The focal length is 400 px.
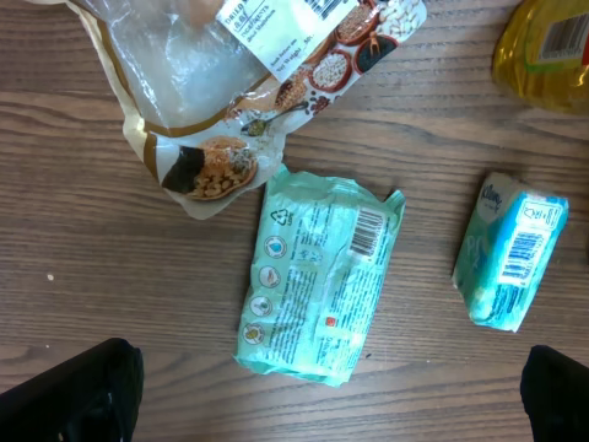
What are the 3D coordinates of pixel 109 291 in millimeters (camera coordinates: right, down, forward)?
(-116, 45, 262)

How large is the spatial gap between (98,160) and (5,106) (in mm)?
54

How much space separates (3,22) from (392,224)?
0.745ft

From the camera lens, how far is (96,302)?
0.265 meters

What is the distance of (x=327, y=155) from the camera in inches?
8.92

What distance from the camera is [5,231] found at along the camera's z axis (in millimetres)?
253

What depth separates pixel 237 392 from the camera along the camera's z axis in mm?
282

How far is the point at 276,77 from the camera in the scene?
0.182 meters

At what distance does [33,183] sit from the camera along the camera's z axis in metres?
0.242

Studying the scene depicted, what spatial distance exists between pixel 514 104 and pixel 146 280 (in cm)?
24.2

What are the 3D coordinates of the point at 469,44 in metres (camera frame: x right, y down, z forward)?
(0.093, -0.094, 0.204)

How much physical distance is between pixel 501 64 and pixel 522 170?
6.3cm

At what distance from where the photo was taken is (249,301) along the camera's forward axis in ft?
0.764

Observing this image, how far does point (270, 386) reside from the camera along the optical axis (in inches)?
10.97

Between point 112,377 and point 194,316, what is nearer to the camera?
point 112,377

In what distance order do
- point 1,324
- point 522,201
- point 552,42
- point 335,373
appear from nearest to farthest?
point 552,42 < point 522,201 < point 335,373 < point 1,324

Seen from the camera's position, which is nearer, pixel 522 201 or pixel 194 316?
pixel 522 201

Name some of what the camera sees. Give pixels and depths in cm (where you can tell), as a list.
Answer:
- mint-green pack (319, 289): 22.8 cm
- clear snack bag (242, 85)
- small blue tissue pack (511, 251): 18.6 cm
